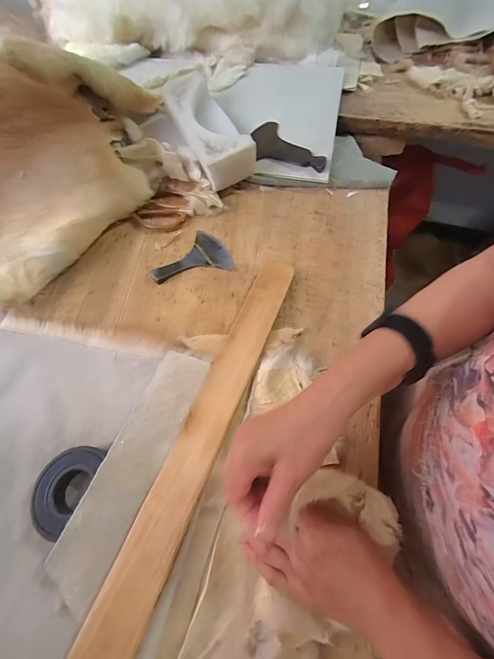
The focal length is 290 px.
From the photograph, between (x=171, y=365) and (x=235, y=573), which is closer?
(x=235, y=573)

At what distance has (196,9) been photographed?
23.41 inches

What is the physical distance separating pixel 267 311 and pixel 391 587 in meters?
0.31

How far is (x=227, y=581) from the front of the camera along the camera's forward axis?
0.29 m

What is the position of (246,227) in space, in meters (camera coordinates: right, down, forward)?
(0.000, -0.182, 0.521)

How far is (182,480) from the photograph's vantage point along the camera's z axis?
316 mm

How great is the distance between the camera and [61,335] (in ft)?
1.35

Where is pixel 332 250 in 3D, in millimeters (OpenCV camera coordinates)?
(142, -131, 487)

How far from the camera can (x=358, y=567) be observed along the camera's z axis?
0.838ft

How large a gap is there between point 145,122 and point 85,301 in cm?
41.8

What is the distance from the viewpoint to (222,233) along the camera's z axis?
516 millimetres

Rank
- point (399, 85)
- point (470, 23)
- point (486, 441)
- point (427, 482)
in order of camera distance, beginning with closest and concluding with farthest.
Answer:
point (486, 441) → point (427, 482) → point (399, 85) → point (470, 23)

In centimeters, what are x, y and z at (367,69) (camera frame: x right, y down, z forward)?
(26.2, -56.5, 63.9)

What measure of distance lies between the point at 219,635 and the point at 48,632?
0.16 metres

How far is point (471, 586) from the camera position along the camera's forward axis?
220mm

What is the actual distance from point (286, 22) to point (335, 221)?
43.5 centimetres

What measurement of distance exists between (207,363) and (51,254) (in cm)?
29.0

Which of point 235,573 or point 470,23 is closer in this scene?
point 235,573

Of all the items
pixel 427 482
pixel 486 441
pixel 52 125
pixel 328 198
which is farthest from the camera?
pixel 328 198

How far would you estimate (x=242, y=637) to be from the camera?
270 millimetres

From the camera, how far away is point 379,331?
10.18 inches

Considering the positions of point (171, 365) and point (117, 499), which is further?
point (171, 365)

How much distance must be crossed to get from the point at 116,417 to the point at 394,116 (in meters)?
0.70
